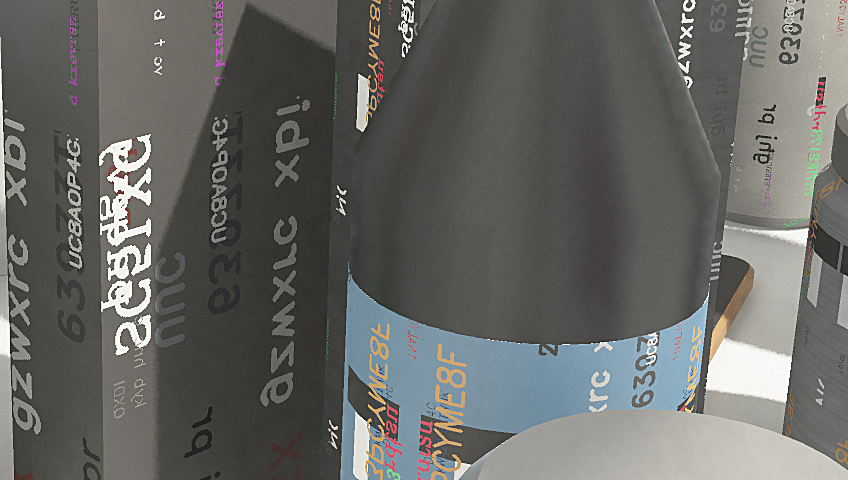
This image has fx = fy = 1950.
1. So how far away from us is the spot at [6, 402] in this picture?
Approximately 0.569 metres.
2. Is distance camera to the spot at [825, 151] smaller than 1 metre?
yes
3. Compute the depth of the spot at [131, 443] in camera coordinates.
Its depth is about 0.471 metres.
4. What's the distance from my viewpoint to the spot at [108, 193]?
Close to 0.443 metres.
5. Which is nearest the camera out of the spot at [796, 415] and the spot at [5, 279]?
The spot at [796, 415], it seems.
6. Does the spot at [557, 454] fall at a range of less than 0.13 metres from the camera?
no
7. Straight-line distance, the spot at [825, 151] to the spot at [5, 279]?
0.300 metres
